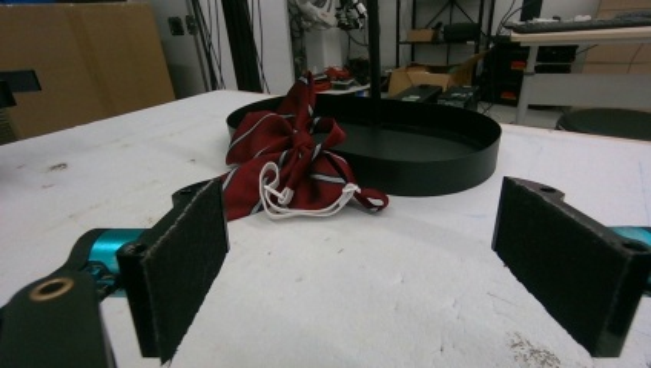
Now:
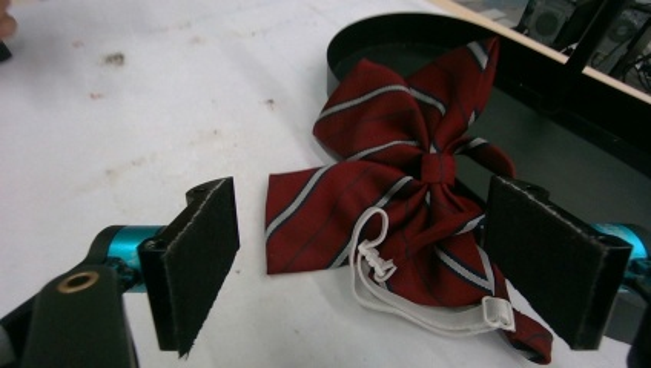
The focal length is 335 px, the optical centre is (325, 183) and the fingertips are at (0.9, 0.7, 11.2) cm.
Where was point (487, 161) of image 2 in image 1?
[326, 129]
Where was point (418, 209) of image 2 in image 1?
[296, 162]
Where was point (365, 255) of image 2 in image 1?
[268, 189]
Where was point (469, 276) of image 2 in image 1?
[332, 180]
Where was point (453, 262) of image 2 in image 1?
[321, 176]
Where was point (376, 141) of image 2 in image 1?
[264, 144]
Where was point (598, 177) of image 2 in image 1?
[411, 144]
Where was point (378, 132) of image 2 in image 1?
[264, 140]
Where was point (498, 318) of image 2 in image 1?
[349, 187]
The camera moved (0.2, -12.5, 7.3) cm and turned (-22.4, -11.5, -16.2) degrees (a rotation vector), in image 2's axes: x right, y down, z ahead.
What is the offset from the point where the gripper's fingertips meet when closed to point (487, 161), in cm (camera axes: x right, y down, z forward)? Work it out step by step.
Match in image 1: (326, 129)
Lens distortion: small
With the camera's turn undone = (326, 129) rotated by (22.4, 11.5, 16.2) degrees = (439, -11)
Shift in y = -11 - 161 = -172 px
Pixels from centre = -11 - 183 = -194 px
Depth = (focal length × move down - pixels from centre × move ahead) / shift = (335 × (-12.5) - (-194) × 7.3) / (-172) = (-4187.5 - (-1416.2)) / (-172) = -2771.3 / (-172) = 16.1 cm
Right of the camera = (x - centre x) × depth / focal length = (487 - 325) × 16.1 / 335 = 7.8 cm
Down from the camera = (y - centre y) × depth / focal length = (161 - 183) × 16.1 / 335 = -1.1 cm
Offset = (right, down, depth) - fingertips = (7.8, -1.1, 16.1) - (0.9, 0.7, 11.2) = (6.9, -1.8, 4.9) cm
Between the fingers? no
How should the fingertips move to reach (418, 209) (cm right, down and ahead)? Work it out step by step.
Match in image 1: (296, 162)
Lens distortion: small
With the camera's turn undone = (296, 162) rotated by (22.4, 11.5, 16.2) degrees = (392, 22)
Shift in y = 22 - 209 = -187 px
Pixels from centre = 22 - 183 = -161 px
Depth = (focal length × move down - pixels from centre × move ahead) / shift = (335 × (-12.5) - (-161) × 7.3) / (-187) = (-4187.5 - (-1175.3)) / (-187) = -3012.2 / (-187) = 16.1 cm
Right of the camera = (x - centre x) × depth / focal length = (418 - 325) × 16.1 / 335 = 4.5 cm
Down from the camera = (y - centre y) × depth / focal length = (209 - 183) × 16.1 / 335 = 1.2 cm
Offset = (right, down, depth) - fingertips = (4.5, 1.2, 16.1) - (0.9, 0.7, 11.2) = (3.6, 0.5, 4.9) cm
Between the fingers? no
